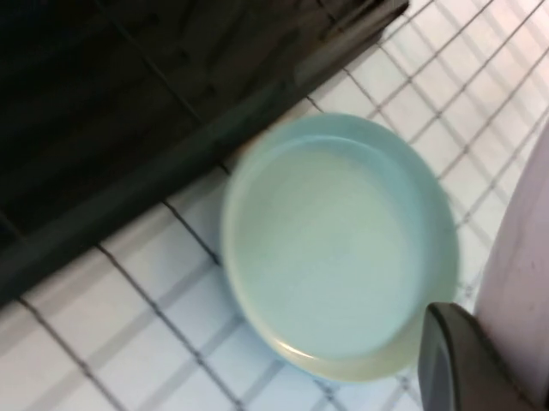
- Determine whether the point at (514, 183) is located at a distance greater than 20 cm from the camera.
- yes
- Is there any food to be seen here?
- No, there isn't.
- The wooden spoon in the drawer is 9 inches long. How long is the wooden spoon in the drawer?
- 9 inches
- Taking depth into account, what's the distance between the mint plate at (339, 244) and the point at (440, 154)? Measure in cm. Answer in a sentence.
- The 3D distance between the mint plate at (339, 244) and the point at (440, 154) comes to 15 cm.
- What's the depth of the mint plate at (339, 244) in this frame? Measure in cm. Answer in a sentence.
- The mint plate at (339, 244) has a depth from the camera of 37 cm.
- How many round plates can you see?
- One
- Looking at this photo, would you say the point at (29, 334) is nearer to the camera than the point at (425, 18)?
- yes
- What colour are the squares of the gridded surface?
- White
